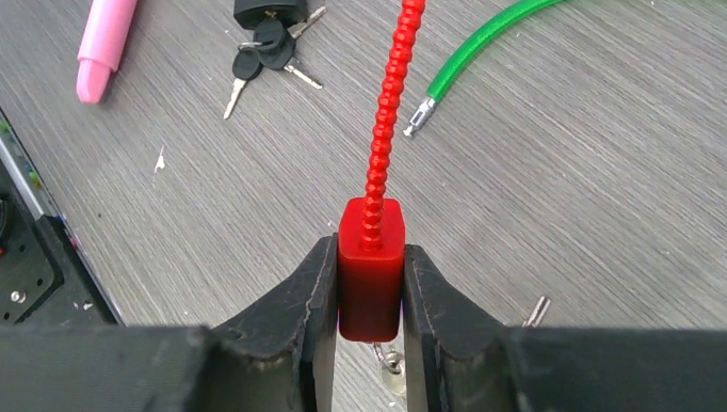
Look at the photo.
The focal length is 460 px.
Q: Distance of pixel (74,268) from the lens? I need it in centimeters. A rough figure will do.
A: 40cm.
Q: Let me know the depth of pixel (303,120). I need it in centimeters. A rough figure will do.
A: 36cm.
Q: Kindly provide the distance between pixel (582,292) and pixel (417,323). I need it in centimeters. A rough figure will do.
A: 22cm.
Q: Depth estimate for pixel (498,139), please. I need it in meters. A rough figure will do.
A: 0.31m.
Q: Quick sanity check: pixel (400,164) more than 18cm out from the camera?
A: Yes.
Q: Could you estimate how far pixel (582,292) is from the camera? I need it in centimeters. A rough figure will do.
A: 27cm.
